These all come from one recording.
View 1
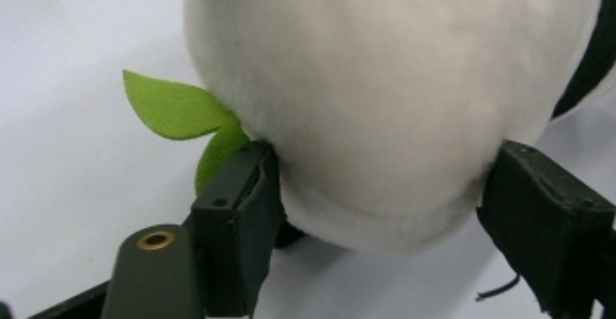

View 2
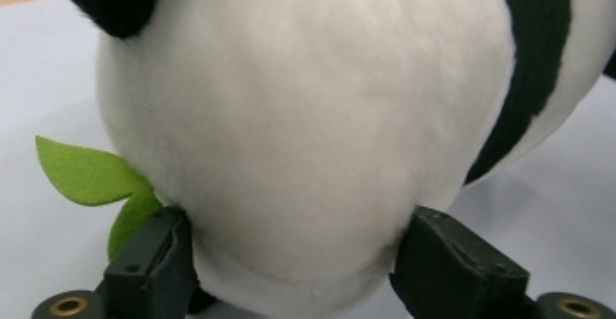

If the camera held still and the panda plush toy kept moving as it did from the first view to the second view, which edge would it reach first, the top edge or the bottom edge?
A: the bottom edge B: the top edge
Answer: A
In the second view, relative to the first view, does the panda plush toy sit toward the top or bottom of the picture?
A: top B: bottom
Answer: B
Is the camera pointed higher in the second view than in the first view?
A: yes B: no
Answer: A
